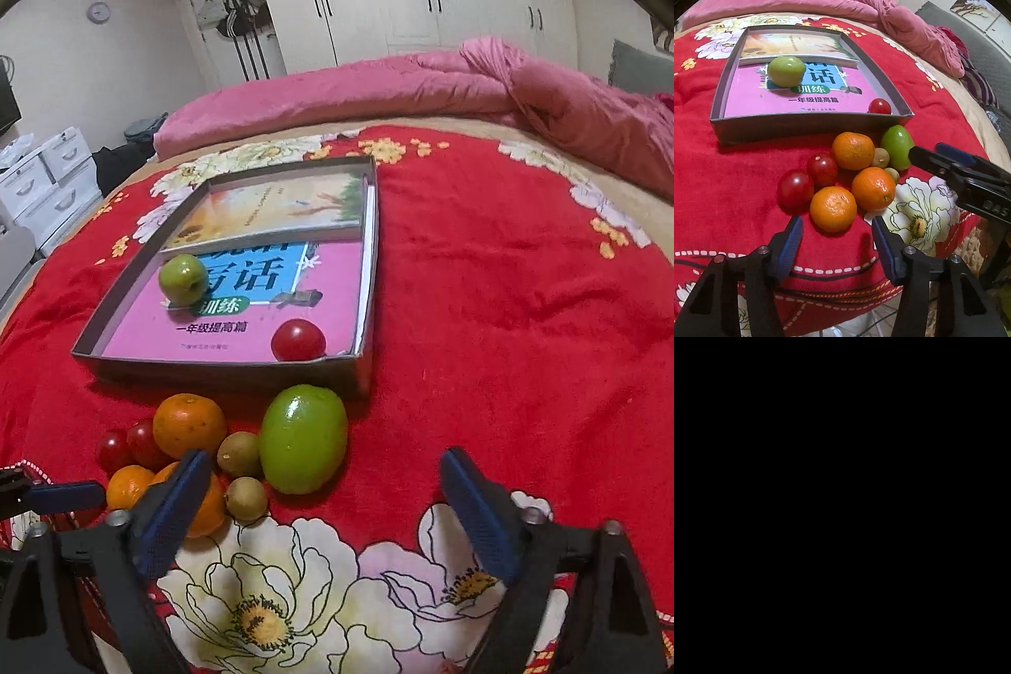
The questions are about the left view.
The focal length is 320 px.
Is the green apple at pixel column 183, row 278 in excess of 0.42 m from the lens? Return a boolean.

False

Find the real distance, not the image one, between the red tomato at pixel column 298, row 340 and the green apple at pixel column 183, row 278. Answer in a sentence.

A straight line from the red tomato at pixel column 298, row 340 to the green apple at pixel column 183, row 278 would be 0.115 m long.

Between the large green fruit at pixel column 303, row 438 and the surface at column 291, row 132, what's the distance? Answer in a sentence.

distance from the large green fruit at pixel column 303, row 438 to the surface at column 291, row 132 is roughly 0.671 m

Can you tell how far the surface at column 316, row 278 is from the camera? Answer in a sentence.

The surface at column 316, row 278 has a depth from the camera of 0.238 m.

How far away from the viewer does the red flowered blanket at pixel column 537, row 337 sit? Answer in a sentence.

From the lens, the red flowered blanket at pixel column 537, row 337 is about 0.178 m away.

